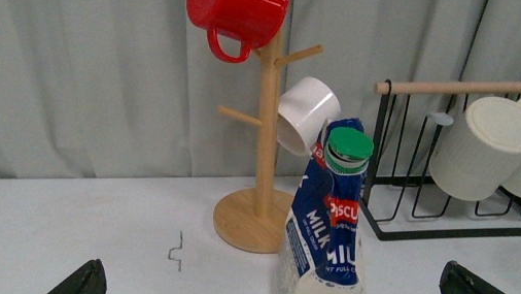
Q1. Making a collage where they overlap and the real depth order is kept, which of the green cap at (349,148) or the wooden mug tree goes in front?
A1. the green cap

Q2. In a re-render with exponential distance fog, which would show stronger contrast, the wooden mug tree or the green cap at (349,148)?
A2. the green cap

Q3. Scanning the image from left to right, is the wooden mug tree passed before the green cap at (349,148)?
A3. yes

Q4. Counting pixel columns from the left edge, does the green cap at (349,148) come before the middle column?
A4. no

